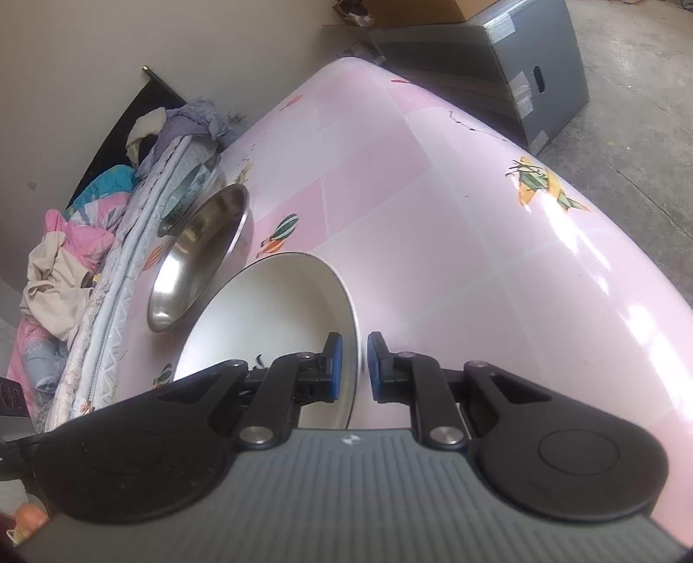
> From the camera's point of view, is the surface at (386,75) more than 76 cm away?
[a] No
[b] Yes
[a]
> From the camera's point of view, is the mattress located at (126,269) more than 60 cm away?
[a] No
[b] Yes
[b]
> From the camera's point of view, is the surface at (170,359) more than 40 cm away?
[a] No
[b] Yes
[a]
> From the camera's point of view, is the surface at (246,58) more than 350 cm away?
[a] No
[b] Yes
[a]
